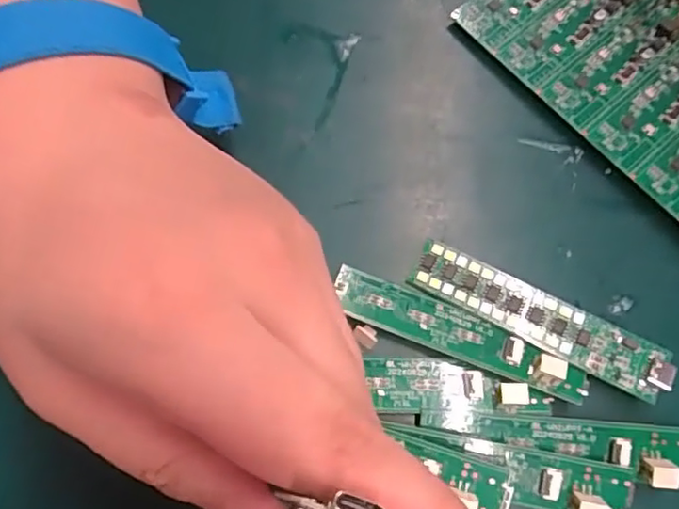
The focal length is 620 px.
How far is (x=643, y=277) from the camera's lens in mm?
206

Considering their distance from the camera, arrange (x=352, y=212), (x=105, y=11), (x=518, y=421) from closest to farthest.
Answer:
(x=105, y=11) < (x=518, y=421) < (x=352, y=212)

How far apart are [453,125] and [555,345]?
0.085 m

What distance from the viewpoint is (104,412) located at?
4.63 inches

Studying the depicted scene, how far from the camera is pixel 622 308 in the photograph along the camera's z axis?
0.204 m

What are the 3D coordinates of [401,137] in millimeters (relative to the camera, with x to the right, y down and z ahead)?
(22, -42, 220)

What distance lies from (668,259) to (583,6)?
0.101m

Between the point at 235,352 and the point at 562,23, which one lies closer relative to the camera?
the point at 235,352

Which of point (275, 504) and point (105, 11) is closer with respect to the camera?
point (275, 504)

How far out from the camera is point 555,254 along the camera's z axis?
0.690ft

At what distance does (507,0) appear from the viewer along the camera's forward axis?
232mm

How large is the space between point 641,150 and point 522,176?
4.2cm

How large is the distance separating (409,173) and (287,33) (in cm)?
7.2

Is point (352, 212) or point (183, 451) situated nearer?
point (183, 451)

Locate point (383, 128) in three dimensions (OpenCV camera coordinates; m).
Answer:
(0.016, -0.045, 0.220)

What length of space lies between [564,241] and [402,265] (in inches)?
2.25

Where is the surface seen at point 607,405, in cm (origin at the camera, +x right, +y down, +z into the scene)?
(8.2, 4.6, 18.8)

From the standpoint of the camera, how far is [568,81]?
22.1 cm

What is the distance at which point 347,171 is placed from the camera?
0.216m

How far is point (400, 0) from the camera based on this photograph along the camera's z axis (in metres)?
0.240

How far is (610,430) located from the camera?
0.186 meters

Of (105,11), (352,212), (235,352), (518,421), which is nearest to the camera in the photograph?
(235,352)

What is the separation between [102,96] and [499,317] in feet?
0.435
